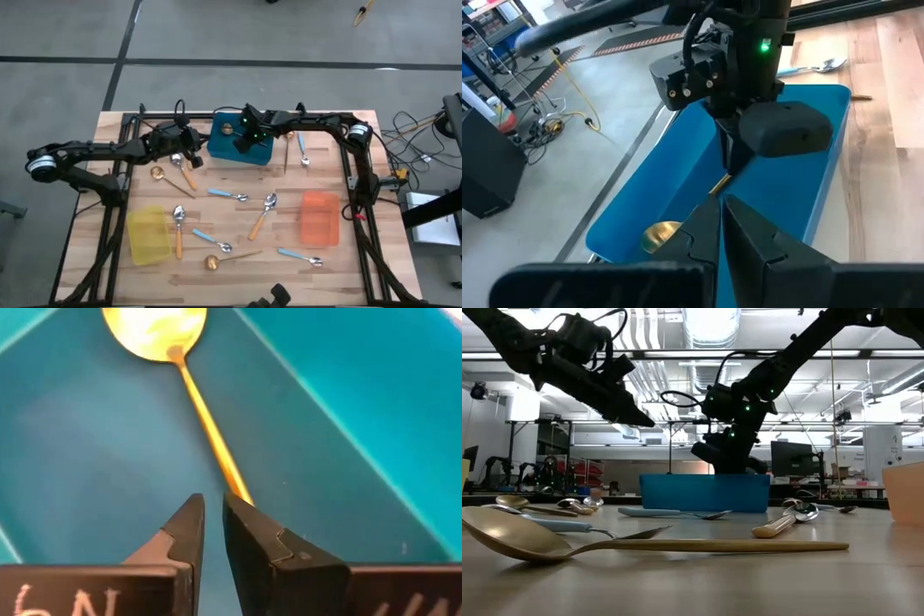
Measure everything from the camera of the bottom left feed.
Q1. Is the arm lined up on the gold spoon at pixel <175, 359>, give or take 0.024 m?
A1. no

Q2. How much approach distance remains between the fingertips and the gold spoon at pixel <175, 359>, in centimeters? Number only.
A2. 5.9

